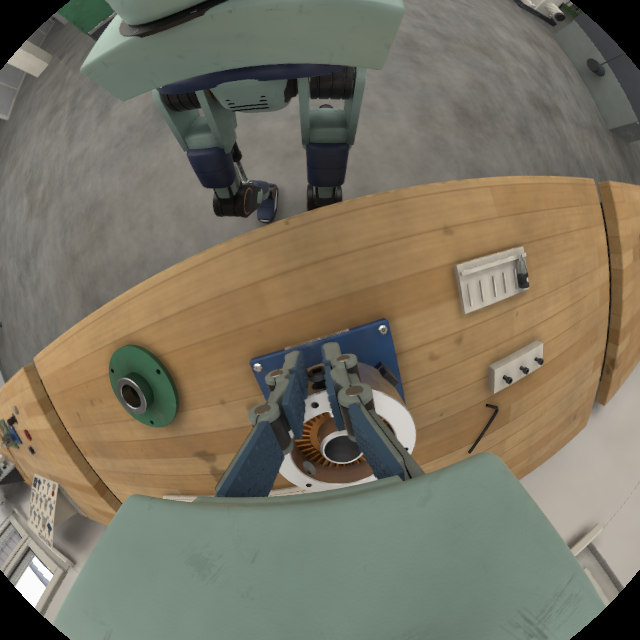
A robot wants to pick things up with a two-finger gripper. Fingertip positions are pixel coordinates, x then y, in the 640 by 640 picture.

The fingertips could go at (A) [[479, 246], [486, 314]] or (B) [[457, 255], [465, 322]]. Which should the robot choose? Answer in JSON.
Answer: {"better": "A", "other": "off_balance"}

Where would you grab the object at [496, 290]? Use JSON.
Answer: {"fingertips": [[488, 245], [498, 307]]}

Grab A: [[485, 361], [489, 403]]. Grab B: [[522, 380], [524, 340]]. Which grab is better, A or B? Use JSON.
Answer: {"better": "B", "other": "slips"}

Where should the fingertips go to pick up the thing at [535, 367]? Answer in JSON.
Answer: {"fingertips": [[516, 343], [517, 385]]}

